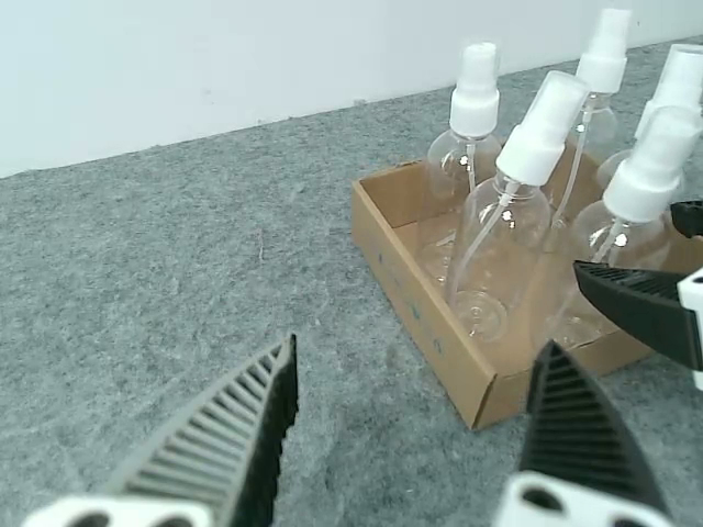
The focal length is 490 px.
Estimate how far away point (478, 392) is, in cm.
23.3
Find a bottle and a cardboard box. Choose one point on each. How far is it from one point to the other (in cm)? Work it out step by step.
Bottle: pixel (506, 216), depth ≈ 23.9 cm
Cardboard box: pixel (484, 379), depth ≈ 22.3 cm
Gap across the image ≈ 7.6 cm
Depth gap = 23.9 − 22.3 = 1.6 cm
Total distance = √(gap across the image² + depth gap²) = √(7.6² + 1.6²) = 7.8 cm
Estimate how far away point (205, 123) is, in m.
0.481
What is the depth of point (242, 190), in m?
0.409
